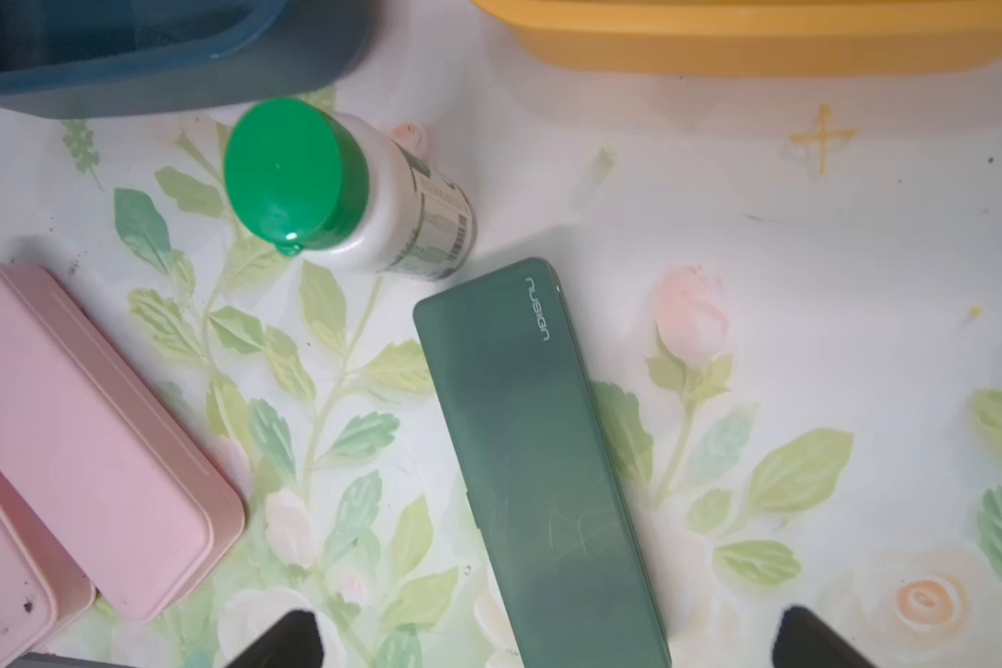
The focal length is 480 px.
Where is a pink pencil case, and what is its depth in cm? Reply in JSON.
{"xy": [41, 390], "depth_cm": 26.2}
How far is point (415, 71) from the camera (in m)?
0.236
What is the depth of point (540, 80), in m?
0.226
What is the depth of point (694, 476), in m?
0.234
